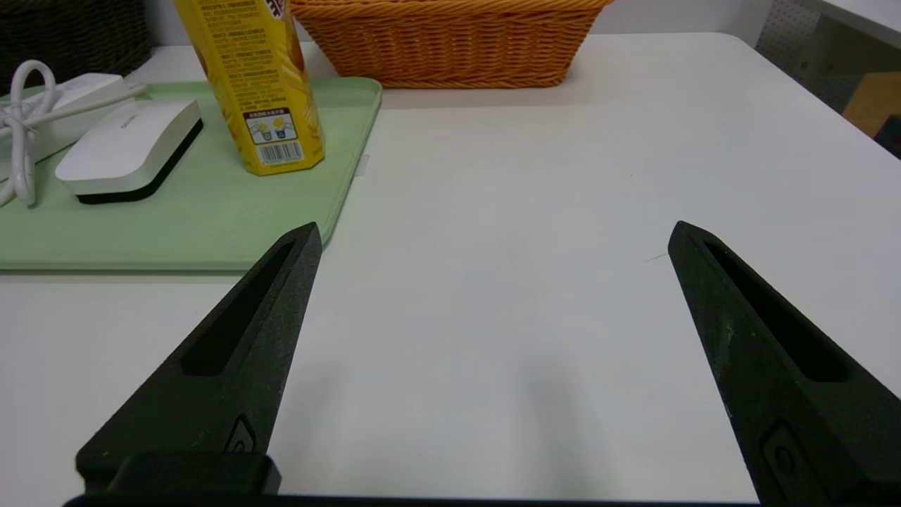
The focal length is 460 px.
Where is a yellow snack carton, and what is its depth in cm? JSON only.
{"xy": [250, 78], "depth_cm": 29.0}
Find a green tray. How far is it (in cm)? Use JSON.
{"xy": [198, 225], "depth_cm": 30.0}
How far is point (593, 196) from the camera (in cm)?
31.1
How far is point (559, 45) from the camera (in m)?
0.407
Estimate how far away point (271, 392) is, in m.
0.087
